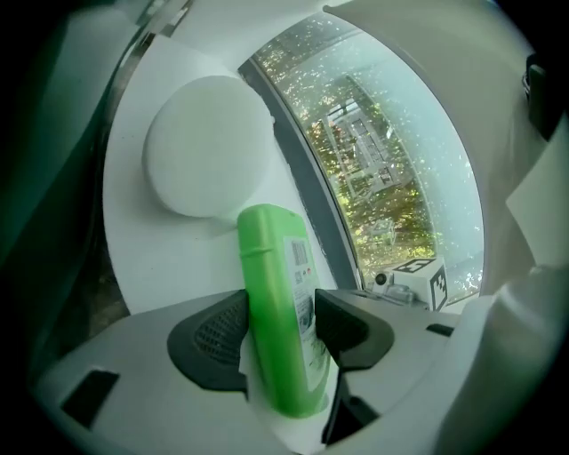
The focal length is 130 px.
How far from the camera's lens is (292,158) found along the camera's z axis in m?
0.28

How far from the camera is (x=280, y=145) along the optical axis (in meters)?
0.29

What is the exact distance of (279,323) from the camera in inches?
2.72

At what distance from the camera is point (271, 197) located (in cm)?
23.5

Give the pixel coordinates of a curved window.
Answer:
[381, 160]

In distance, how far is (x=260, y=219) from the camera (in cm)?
8.3

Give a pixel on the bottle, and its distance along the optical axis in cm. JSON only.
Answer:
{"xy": [276, 292], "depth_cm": 7.3}
